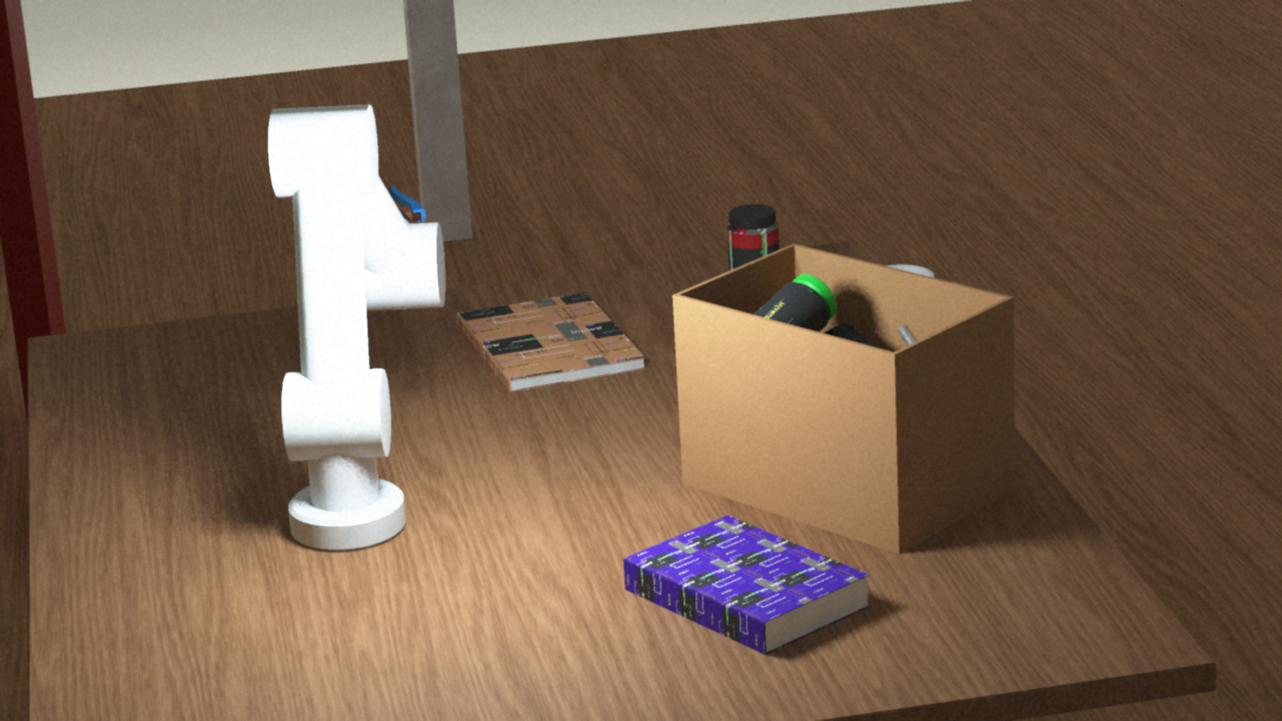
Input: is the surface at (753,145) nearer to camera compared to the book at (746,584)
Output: No.
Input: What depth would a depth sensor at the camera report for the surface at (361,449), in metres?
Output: 3.00 m.
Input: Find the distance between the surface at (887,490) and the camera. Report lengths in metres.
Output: 2.93 m.
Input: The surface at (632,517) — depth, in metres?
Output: 3.06 m.
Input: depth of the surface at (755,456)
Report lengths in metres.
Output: 3.05 m.
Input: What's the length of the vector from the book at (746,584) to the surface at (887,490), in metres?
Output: 0.20 m.
